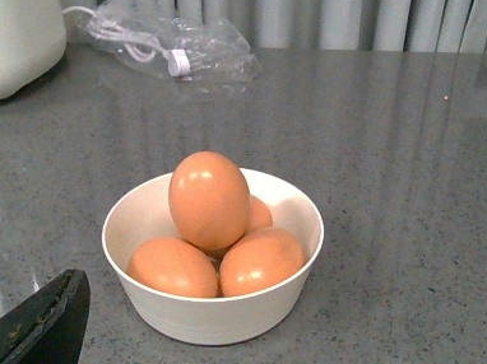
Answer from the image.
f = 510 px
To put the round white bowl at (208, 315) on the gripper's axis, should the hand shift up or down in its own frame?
Down.
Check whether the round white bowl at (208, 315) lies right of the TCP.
No.
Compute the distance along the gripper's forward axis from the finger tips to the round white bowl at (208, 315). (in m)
0.097 meters.
